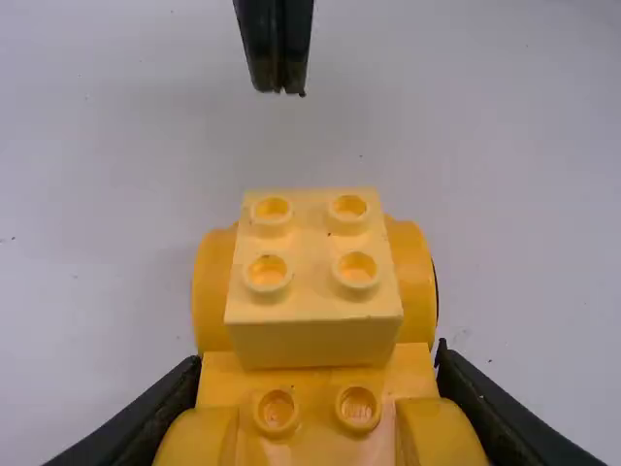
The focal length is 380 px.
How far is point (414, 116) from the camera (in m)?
0.175
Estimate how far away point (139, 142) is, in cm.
16.5
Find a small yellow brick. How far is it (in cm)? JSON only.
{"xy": [313, 300], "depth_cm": 6.8}
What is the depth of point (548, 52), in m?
0.210
